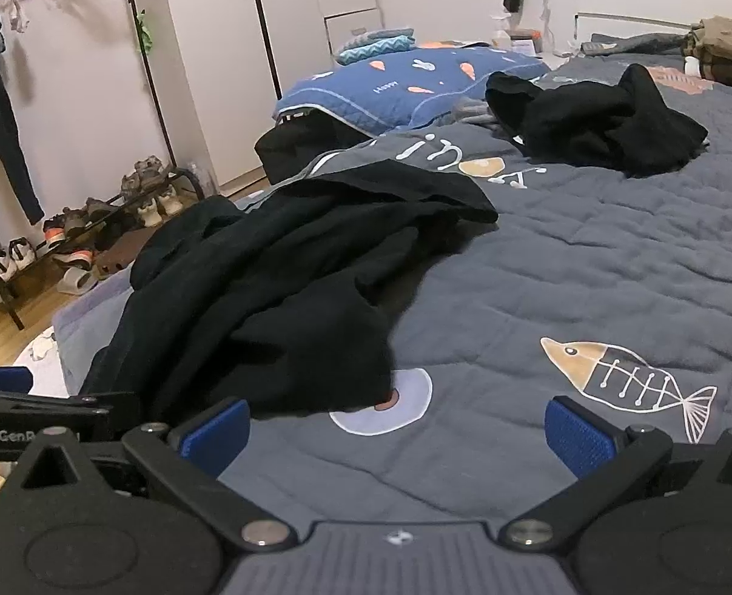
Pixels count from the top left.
Which of the clothes rack at (148,53) and the point at (111,371) is the camera farther from?
[1] the clothes rack at (148,53) [2] the point at (111,371)
1
Which of the point at (268,174) and the point at (602,358) is the camera farther from?
[1] the point at (602,358) [2] the point at (268,174)
2
Which of the point at (375,319) and the point at (174,23) is the camera farther from?
[1] the point at (174,23) [2] the point at (375,319)
1
Which of the point at (390,196) and the point at (236,298) is the camera farther from?
[1] the point at (236,298) [2] the point at (390,196)
2
The clothes rack at (148,53) is how far from the point at (236,298)?
[1] 1248 millimeters [2] 1952 millimeters
2
